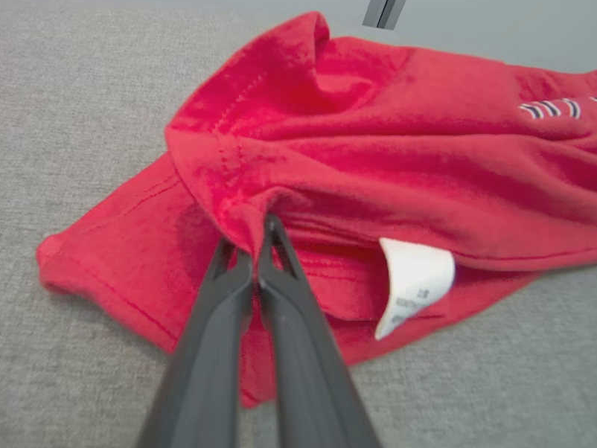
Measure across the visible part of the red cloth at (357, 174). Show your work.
Physical size ≈ 12.1 cm
Opposite edges: (295, 18), (422, 336)
Apparent size = √((422 − 295)² + (336 − 18)²) = 342 px
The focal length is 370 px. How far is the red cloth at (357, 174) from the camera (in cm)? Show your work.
Distance = focal length × physical size / apparent size = 370 × 12.1 / 342 = 13.1 cm
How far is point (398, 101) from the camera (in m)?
0.144
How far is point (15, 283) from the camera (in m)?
0.121
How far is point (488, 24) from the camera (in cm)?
66.3
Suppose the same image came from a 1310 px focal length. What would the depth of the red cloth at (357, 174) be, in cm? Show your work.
Distance = focal length × physical size / apparent size = 1310 × 12.1 / 342 = 46.3 cm
